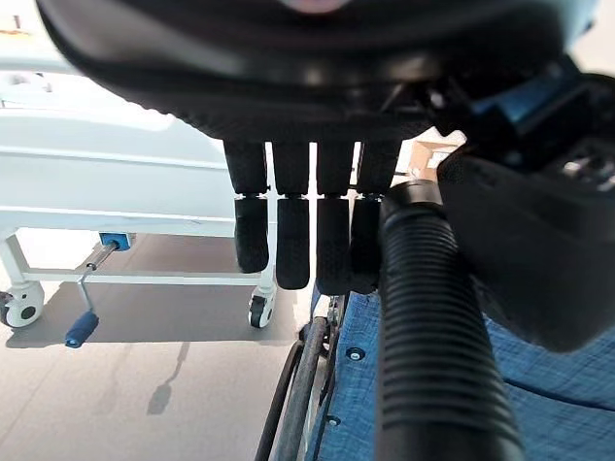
[request] Roughly how far is the surface at column 24, row 324 from the surface at column 368, row 55 in the actual scene? No need to be exact.
[reply] About 101 centimeters
[request] Is it the surface at column 434, row 251 or the surface at column 24, row 324 that's farther from the camera?
[reply] The surface at column 24, row 324
[request] What distance is the surface at column 473, row 203 from the camera at? No need to be exact.
[reply] About 6 centimeters
[request] Depth reading at the surface at column 368, row 55? No need to be exact.
[reply] About 5 centimeters
[request] At what distance from the camera does the surface at column 402, row 288 appear? No need to be exact.
[reply] About 7 centimeters
